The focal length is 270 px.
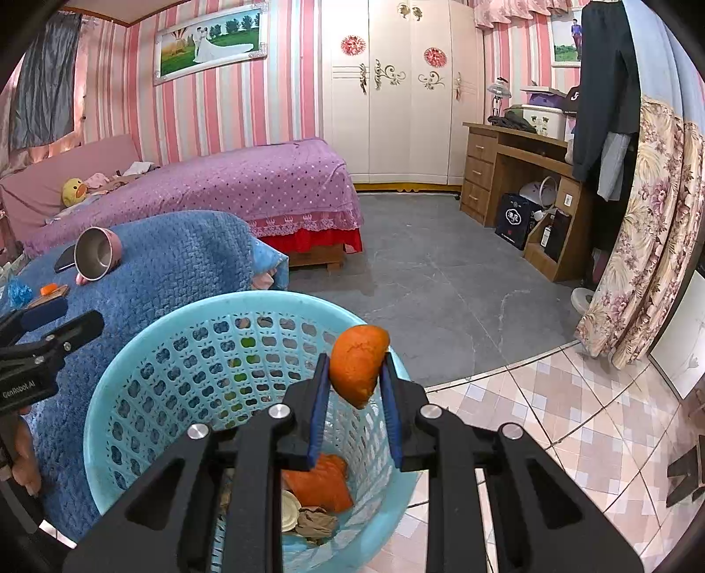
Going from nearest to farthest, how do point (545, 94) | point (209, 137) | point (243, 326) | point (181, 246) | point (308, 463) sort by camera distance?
1. point (308, 463)
2. point (243, 326)
3. point (181, 246)
4. point (545, 94)
5. point (209, 137)

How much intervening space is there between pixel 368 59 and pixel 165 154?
237.3 cm

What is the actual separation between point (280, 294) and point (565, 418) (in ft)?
2.873

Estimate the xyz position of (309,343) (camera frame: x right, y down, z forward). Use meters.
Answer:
(-0.042, 0.051, 0.256)

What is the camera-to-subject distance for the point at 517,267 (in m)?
1.293

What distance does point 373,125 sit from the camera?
2.051m

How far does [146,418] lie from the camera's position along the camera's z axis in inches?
6.88

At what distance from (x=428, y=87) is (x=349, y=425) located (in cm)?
263.8

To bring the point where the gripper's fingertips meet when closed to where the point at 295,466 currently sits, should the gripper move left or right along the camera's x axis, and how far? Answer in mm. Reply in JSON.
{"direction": "left", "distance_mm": 17}

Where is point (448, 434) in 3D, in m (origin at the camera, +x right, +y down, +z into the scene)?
(0.026, 0.040, 0.064)

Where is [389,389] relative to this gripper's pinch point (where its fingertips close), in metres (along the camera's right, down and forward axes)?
(0.011, -0.002, -0.039)

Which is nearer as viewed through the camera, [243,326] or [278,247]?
[243,326]

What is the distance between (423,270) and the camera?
4.134 ft

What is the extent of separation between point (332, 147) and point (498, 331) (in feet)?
6.455

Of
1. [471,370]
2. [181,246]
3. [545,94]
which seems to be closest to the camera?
[181,246]

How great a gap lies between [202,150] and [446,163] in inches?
101.66

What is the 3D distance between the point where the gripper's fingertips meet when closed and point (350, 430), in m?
0.180

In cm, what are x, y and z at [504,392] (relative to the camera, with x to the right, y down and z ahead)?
(45.5, 31.2, 68.6)

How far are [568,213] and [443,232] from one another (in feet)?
2.703

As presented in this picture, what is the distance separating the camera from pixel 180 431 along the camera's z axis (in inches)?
8.64

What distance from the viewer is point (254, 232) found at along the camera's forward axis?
1018 millimetres

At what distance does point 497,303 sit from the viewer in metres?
1.050

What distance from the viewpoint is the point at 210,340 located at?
245 mm

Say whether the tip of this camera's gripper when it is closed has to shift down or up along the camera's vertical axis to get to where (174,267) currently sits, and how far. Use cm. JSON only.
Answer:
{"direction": "up", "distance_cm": 6.7}

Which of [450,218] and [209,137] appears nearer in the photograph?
[450,218]

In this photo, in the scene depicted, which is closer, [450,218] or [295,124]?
[450,218]

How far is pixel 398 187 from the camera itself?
2412 mm
